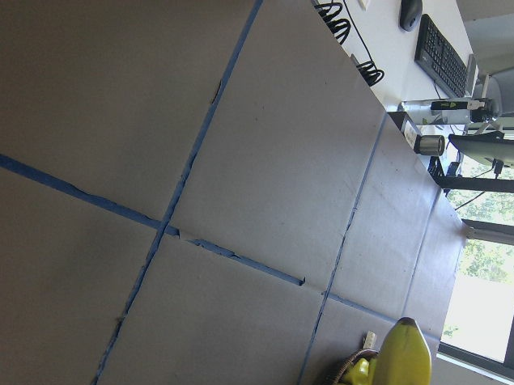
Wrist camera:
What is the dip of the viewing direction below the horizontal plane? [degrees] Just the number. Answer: 44
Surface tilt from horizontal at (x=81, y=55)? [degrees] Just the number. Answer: 0
